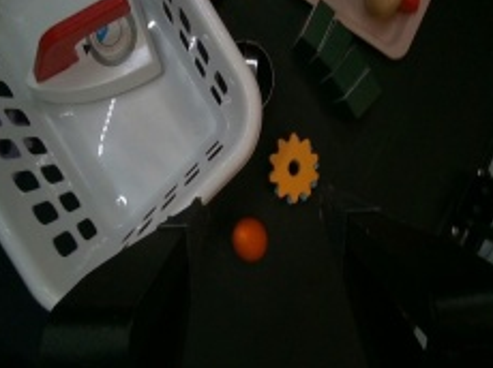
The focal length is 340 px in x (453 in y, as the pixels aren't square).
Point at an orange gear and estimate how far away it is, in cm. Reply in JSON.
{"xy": [294, 176], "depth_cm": 33.4}
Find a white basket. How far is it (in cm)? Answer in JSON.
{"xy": [63, 189], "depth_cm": 30.9}
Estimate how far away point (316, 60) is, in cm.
32.6
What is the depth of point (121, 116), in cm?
33.5
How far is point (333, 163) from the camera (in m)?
0.354
